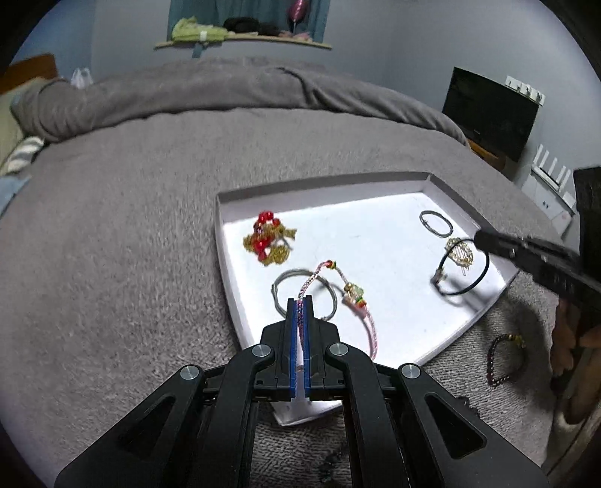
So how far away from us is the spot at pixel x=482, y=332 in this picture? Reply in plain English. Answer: In this image, the depth of the spot at pixel x=482, y=332 is roughly 15.0 cm.
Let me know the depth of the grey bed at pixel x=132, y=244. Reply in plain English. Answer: The grey bed at pixel x=132, y=244 is at a depth of 18.1 cm.
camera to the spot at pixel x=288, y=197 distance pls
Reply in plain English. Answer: The distance between the lens and the spot at pixel x=288, y=197 is 23.0 cm.
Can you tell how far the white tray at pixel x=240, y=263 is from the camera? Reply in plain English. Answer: The camera is separated from the white tray at pixel x=240, y=263 by 18.7 cm.
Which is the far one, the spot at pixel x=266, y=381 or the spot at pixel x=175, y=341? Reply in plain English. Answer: Seen from the camera, of the spot at pixel x=266, y=381 and the spot at pixel x=175, y=341 the further one is the spot at pixel x=175, y=341.
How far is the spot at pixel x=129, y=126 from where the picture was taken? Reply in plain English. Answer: Seen from the camera, the spot at pixel x=129, y=126 lies at a depth of 41.8 cm.
